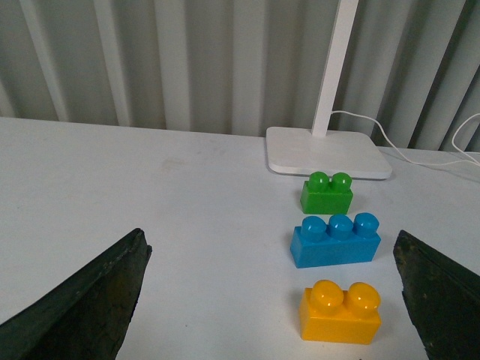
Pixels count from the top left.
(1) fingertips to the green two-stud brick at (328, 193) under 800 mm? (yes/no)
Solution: Yes.
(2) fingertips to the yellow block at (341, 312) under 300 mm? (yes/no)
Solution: Yes.
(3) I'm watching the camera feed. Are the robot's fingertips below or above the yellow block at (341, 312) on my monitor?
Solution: Above.
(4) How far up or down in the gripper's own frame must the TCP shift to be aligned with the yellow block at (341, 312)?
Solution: Down: 155 mm.
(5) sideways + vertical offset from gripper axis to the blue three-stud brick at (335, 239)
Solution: Right: 96 mm; down: 151 mm.
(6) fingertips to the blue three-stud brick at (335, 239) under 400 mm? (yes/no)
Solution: Yes.
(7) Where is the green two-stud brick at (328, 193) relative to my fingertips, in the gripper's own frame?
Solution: Right: 110 mm; down: 146 mm; forward: 266 mm.
